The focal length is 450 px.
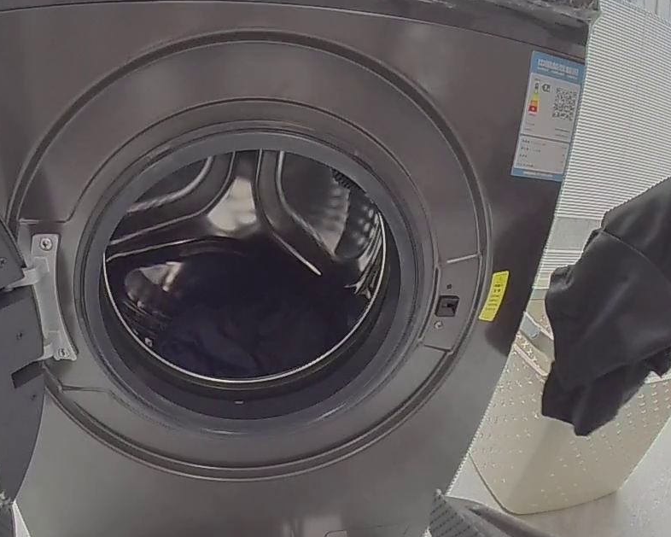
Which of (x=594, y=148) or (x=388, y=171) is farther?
(x=594, y=148)

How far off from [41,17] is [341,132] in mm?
248

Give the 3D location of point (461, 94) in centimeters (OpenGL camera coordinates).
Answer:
(10.8, 14.2, -36.5)

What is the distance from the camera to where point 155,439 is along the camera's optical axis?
438 mm

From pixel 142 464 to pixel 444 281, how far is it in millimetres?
379

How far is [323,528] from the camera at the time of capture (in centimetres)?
56.7

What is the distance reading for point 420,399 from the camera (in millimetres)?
500

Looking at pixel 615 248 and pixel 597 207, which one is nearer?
pixel 615 248

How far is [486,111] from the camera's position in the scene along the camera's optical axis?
0.38 metres

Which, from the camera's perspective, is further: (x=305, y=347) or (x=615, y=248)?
(x=305, y=347)

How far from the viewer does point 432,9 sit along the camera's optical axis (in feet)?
1.08

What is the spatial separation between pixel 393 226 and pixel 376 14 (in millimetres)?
175

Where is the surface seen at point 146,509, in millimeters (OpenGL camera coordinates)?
(-221, -304, -477)

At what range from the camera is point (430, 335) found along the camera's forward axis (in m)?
0.47

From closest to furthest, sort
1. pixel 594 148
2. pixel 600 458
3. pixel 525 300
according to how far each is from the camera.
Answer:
pixel 525 300, pixel 600 458, pixel 594 148

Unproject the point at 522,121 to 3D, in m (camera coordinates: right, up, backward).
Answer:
(0.169, 0.128, -0.390)

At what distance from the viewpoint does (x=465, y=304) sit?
0.46 meters

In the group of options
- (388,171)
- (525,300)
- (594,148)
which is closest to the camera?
(388,171)

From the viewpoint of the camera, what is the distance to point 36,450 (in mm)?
401

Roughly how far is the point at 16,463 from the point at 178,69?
1.213ft

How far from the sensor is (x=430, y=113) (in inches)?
14.46

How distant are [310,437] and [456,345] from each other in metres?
0.19

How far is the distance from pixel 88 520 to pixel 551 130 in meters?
0.69
